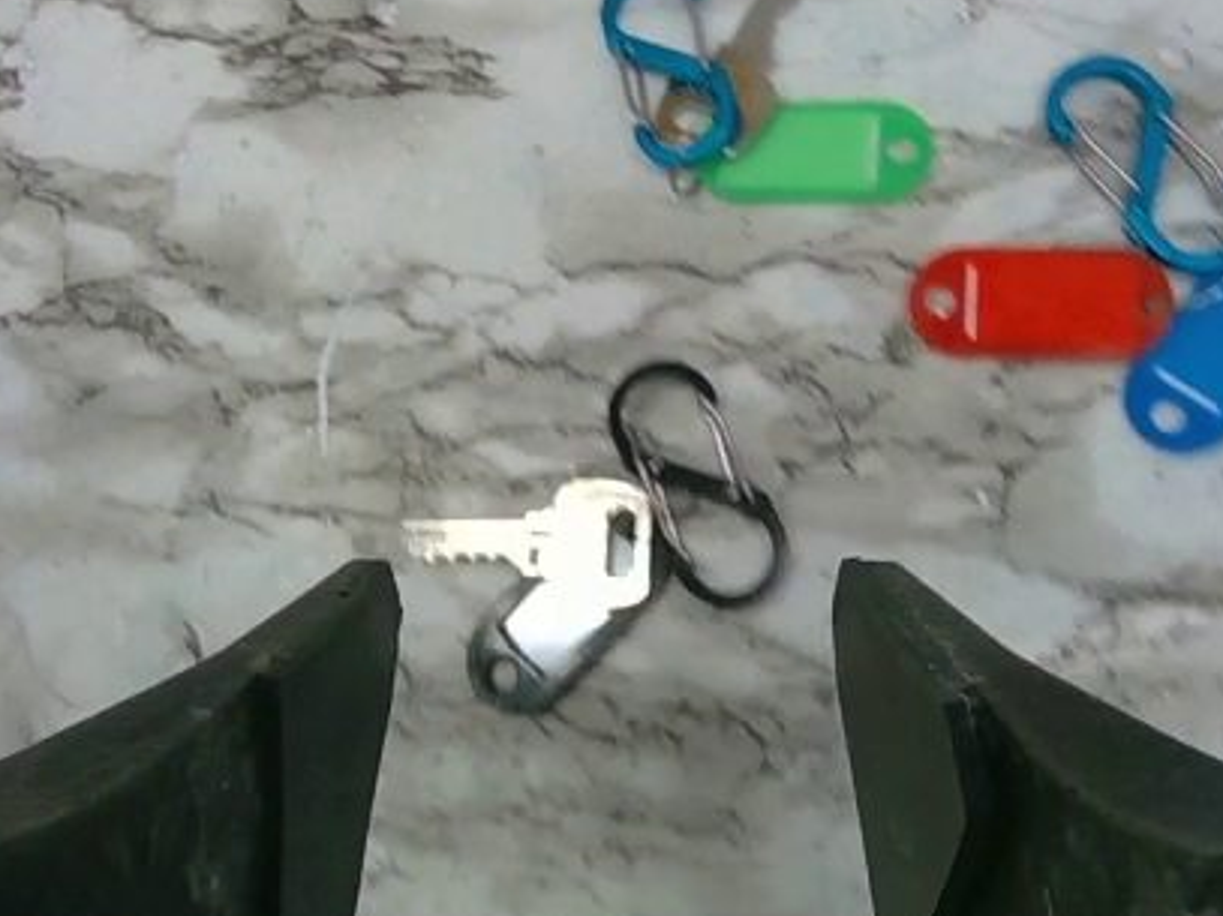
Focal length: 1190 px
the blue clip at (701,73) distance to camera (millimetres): 244
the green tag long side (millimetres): 38
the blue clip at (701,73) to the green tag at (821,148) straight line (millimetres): 29
